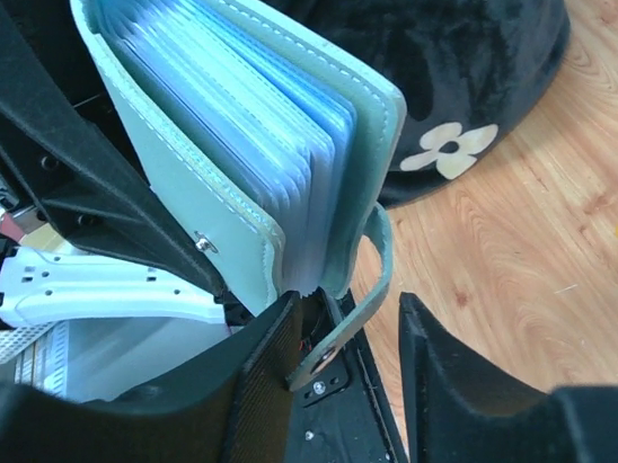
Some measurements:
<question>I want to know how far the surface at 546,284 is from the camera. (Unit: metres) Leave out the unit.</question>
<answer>0.454</answer>
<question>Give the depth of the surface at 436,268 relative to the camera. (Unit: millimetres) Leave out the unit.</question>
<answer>529</answer>
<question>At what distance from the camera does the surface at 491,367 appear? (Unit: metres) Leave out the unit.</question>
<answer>0.084</answer>
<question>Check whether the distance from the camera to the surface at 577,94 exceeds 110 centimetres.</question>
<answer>no</answer>
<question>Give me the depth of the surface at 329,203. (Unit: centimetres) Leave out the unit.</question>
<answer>11.5</answer>
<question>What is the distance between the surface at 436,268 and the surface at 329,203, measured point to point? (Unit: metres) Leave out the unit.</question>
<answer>0.439</answer>
